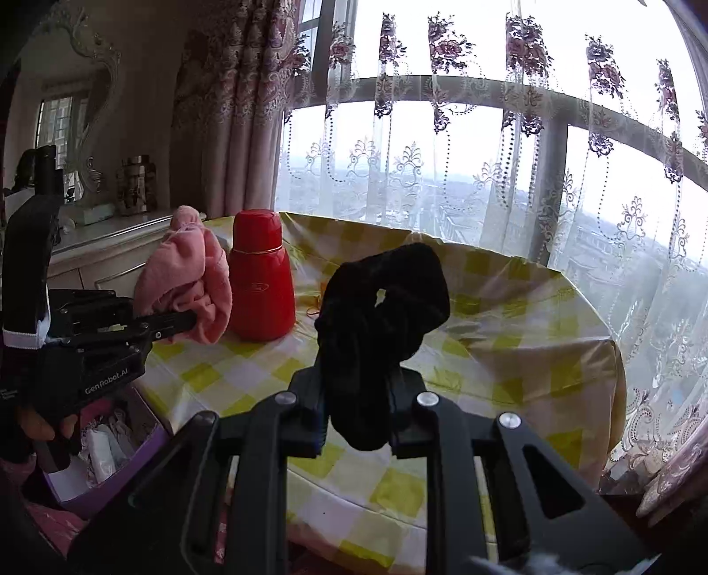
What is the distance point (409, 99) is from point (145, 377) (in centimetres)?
87.2

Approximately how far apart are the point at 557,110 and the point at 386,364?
735 millimetres

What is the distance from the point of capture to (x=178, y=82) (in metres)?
0.665

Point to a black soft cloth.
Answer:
[381, 327]

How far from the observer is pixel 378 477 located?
249 mm

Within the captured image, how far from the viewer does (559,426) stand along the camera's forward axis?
0.816 feet

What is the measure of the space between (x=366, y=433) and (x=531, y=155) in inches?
25.84

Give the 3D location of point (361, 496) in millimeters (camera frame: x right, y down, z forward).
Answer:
(4, 241, 224)

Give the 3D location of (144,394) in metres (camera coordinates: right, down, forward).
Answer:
(-0.327, 0.183, 0.288)

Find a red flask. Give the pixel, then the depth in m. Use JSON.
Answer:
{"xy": [261, 279], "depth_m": 0.440}

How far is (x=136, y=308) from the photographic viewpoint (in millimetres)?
145

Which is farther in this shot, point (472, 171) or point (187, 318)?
point (472, 171)

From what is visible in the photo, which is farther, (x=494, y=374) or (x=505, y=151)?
(x=505, y=151)

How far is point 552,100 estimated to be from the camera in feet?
1.400

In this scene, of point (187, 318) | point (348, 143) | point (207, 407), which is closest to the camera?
point (187, 318)

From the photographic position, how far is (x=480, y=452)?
61 mm

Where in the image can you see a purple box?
(101, 456)

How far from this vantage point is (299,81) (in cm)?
69.4

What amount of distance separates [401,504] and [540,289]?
0.513 m

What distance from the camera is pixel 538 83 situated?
0.405 meters
